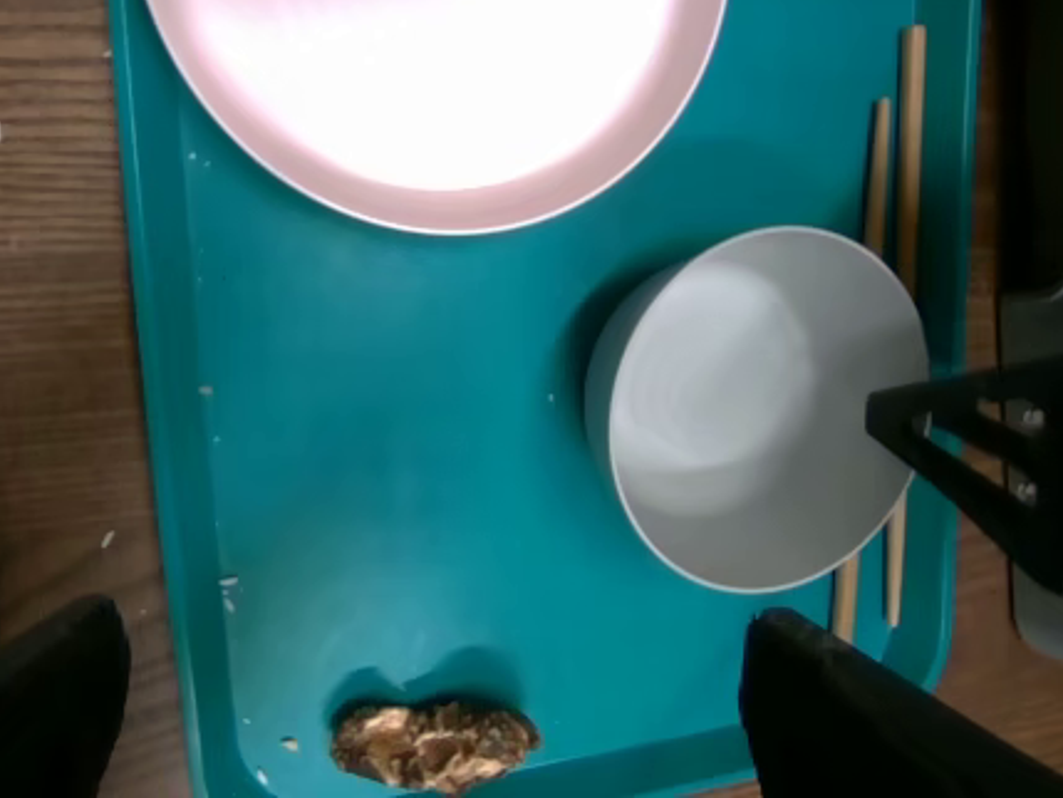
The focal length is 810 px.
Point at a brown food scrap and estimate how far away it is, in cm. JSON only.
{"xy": [427, 749], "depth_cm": 27.5}
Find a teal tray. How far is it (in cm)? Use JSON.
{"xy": [382, 486], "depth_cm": 27.9}
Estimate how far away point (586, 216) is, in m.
0.284
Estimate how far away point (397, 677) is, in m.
0.289
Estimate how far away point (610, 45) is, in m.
0.272
